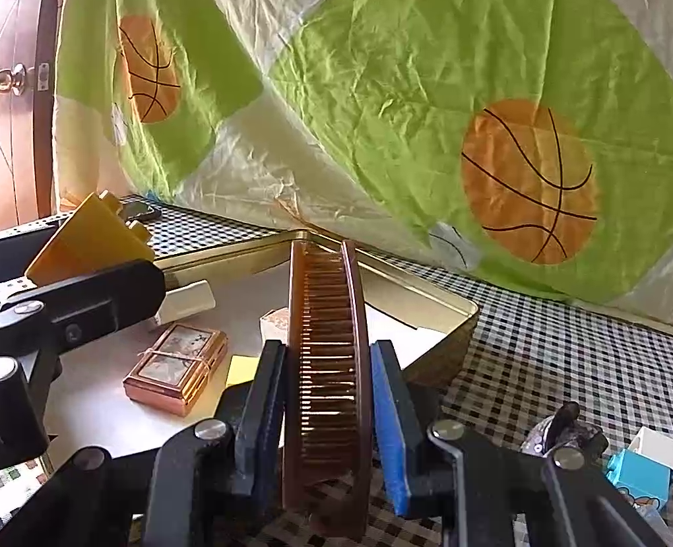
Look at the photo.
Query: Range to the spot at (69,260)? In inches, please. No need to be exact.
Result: 4 in
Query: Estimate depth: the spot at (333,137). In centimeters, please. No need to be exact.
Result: 43 cm
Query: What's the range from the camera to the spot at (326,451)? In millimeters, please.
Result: 104 mm
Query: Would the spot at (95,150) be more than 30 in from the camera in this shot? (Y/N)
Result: N
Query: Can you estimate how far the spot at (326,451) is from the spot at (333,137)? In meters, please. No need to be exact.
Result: 0.39 m
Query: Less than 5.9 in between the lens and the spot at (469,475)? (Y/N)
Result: Y
